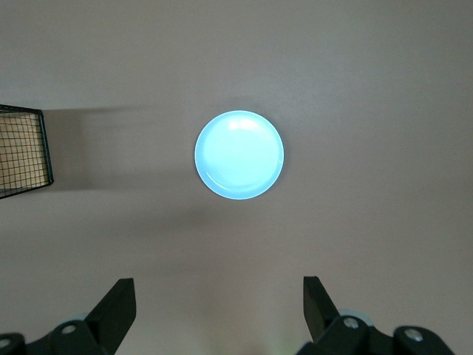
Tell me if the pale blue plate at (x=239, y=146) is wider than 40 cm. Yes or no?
No.
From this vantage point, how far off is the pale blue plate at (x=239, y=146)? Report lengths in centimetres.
60.5 cm.
